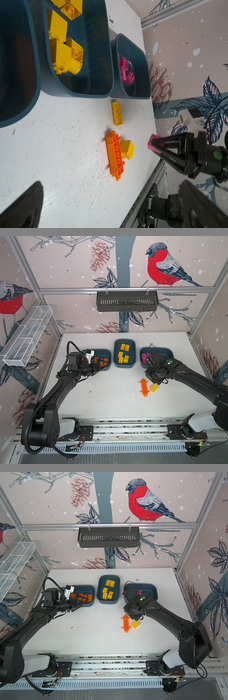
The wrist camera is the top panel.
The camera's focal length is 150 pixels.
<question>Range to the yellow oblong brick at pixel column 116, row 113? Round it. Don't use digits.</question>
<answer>Forty-two centimetres</answer>
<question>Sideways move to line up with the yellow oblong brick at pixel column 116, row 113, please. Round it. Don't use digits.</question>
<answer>Right by two centimetres</answer>
